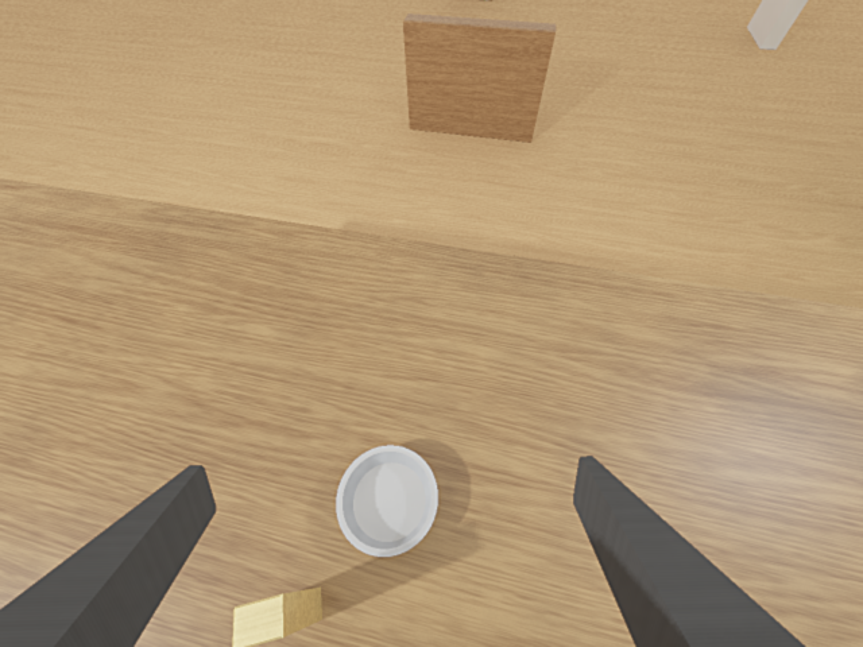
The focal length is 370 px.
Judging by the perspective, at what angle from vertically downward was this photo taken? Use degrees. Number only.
33
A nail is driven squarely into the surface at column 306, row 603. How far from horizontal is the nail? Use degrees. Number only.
0
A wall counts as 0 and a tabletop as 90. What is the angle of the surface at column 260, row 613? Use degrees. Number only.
90
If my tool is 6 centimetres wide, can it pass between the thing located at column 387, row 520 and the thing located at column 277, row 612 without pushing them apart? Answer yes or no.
no
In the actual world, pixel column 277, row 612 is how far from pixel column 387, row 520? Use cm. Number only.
8
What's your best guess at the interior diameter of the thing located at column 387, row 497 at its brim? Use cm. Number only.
5
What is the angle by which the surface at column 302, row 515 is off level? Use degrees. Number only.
0
